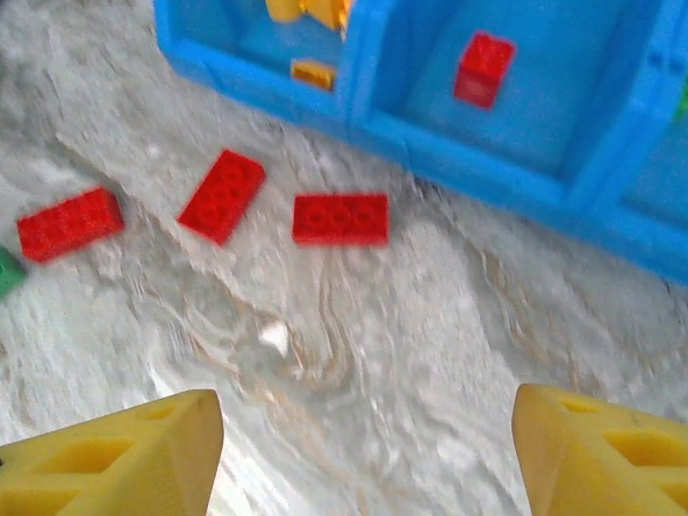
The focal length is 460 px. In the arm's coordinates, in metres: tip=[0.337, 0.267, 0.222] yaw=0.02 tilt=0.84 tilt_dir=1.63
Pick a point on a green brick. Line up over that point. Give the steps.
Green brick: at (6, 271)
Where the gripper would land: (384, 423)
Gap right in the image ≈ -0.253 m
Gap up in the image ≈ 0.099 m
Image right, in the arm's axes = (cos(yaw), sin(yaw)) = (cos(0.02), sin(0.02)) = (1.000, 0.020)
Image up, in the arm's axes = (-sin(yaw), cos(yaw)) = (-0.020, 1.000)
Move = gap right × image right + gap up × image up = -0.253 × (1.000, 0.020) + 0.099 × (-0.020, 1.000) = (-0.255, 0.094) m
Target = tip + move = (0.337, 0.267) + (-0.255, 0.094) = (0.082, 0.361) m
Distance to move = √((-0.255)² + 0.094²) = 0.272 m
Lined up before moving (within 0.02 m)? 0.272 ≥ 0.02, so no
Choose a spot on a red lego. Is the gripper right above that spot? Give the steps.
Red lego: at (234, 181)
Where the gripper would land: (384, 423)
Gap right in the image ≈ -0.099 m
Gap up in the image ≈ 0.158 m
Image right, in the arm's axes = (cos(yaw), sin(yaw)) = (cos(0.02), sin(0.02)) = (1.000, 0.020)
Image up, in the arm's axes = (-sin(yaw), cos(yaw)) = (-0.020, 1.000)
Move = gap right × image right + gap up × image up = -0.099 × (1.000, 0.020) + 0.158 × (-0.020, 1.000) = (-0.102, 0.156) m
Target = tip + move = (0.337, 0.267) + (-0.102, 0.156) = (0.235, 0.423) m
Distance to move = √((-0.102)² + 0.156²) = 0.186 m
Lined up (within 0.02 m)? 0.186 ≥ 0.02, so no
